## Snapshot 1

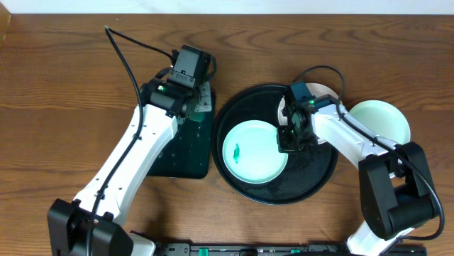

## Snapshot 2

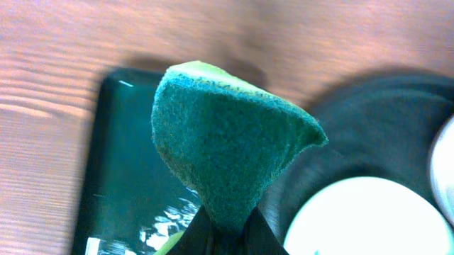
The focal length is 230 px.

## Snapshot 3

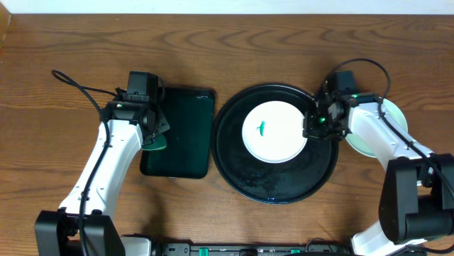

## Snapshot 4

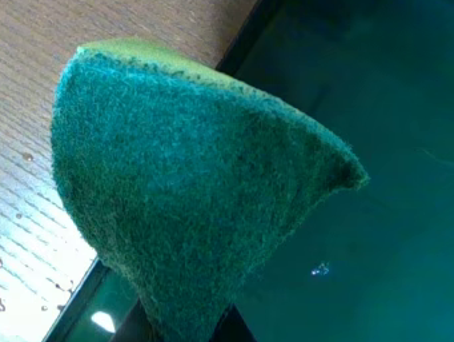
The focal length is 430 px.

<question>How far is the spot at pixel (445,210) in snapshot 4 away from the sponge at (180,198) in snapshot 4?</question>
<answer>About 0.166 m.</answer>
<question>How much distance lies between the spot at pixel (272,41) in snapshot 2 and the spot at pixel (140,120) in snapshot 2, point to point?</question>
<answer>About 0.182 m.</answer>
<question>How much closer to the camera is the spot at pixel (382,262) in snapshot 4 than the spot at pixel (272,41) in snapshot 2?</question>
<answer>0.074 m.</answer>
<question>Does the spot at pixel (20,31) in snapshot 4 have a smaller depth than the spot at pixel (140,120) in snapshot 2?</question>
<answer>Yep.</answer>
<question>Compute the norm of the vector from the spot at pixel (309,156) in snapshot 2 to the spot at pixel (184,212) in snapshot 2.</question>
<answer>About 0.158 m.</answer>
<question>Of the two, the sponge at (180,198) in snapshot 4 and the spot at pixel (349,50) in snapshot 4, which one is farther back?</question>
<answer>The spot at pixel (349,50) in snapshot 4.</answer>
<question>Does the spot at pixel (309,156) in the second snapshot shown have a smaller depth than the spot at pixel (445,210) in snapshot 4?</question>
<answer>Nope.</answer>
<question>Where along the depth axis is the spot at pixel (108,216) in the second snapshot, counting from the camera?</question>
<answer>About 0.260 m.</answer>
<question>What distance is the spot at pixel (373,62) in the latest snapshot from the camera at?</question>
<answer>About 0.190 m.</answer>
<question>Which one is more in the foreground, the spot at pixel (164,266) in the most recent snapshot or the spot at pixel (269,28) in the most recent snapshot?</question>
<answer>The spot at pixel (164,266) in the most recent snapshot.</answer>
